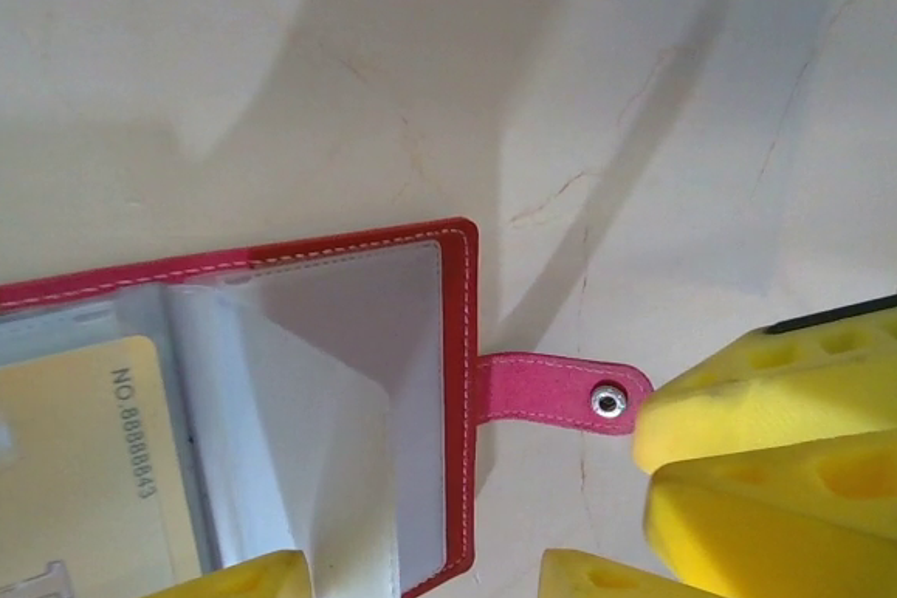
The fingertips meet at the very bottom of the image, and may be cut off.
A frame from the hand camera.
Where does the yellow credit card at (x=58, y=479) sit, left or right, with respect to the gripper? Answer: left
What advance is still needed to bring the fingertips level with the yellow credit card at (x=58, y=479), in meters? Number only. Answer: 0.009
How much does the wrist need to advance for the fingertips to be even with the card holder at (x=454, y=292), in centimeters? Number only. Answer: 7.1
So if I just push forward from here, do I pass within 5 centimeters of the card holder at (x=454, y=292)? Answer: Yes
